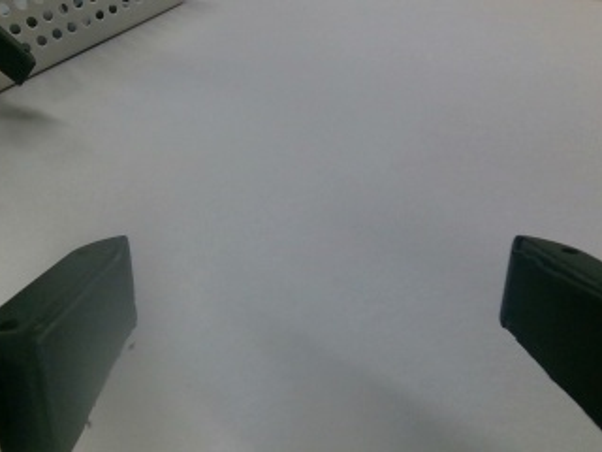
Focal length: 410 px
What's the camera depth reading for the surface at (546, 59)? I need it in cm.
around 27.5 cm
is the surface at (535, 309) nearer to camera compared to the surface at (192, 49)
yep
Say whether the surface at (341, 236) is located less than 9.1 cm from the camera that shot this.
nope
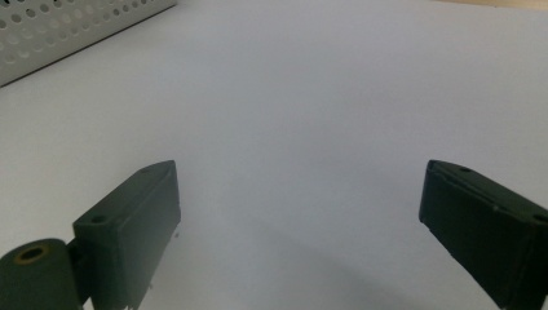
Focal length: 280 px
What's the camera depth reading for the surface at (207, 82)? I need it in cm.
around 27.2 cm
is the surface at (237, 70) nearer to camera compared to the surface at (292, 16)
yep
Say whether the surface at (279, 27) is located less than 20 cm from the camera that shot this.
nope
